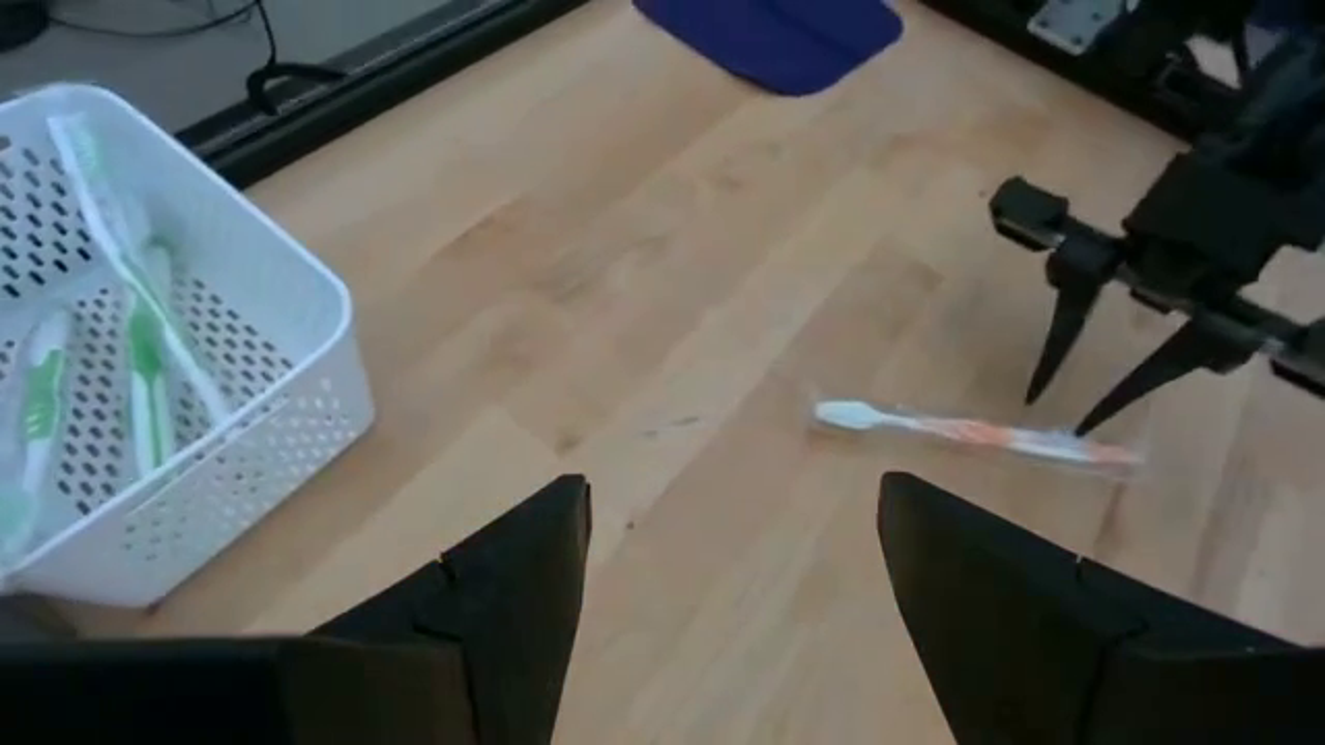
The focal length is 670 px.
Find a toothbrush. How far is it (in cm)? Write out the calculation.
Position in the image: (112, 210)
Endpoints: (71, 115), (186, 379)
Size in the image = √((186 − 71)² + (379 − 115)²) = 288 px
Actual size ≈ 12.6 cm
Distance = focal length × actual size / size in the image = 670 × 12.6 / 288 = 29.3 cm
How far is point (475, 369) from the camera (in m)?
0.346
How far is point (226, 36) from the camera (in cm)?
169.6
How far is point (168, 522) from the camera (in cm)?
24.0
